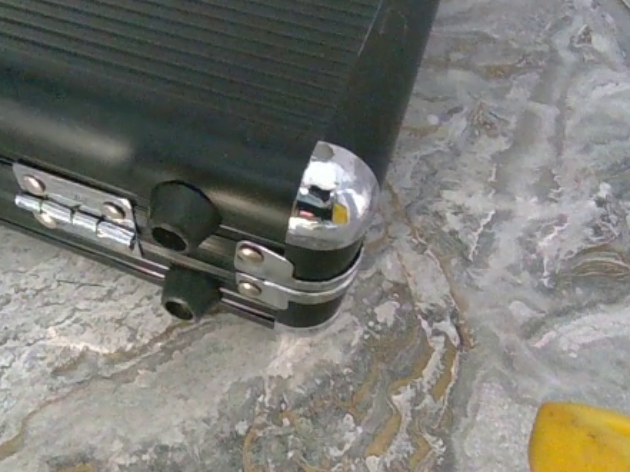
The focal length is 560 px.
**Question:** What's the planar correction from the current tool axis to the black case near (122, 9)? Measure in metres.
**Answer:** Go 0.033 metres left and 0.061 metres up.

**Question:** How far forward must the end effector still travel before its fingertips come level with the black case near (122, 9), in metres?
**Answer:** About 0.076 metres, forward only.

